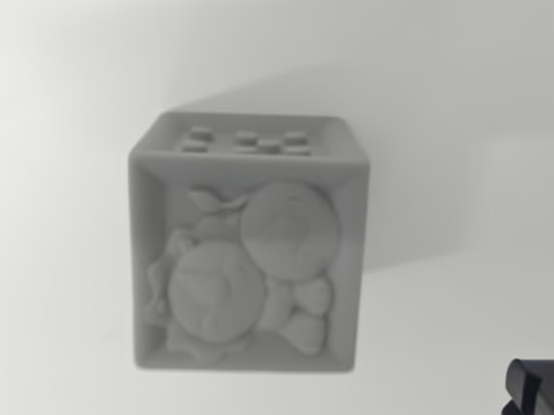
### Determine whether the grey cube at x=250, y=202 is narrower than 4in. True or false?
True.

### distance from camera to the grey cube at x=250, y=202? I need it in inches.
Roughly 6in.

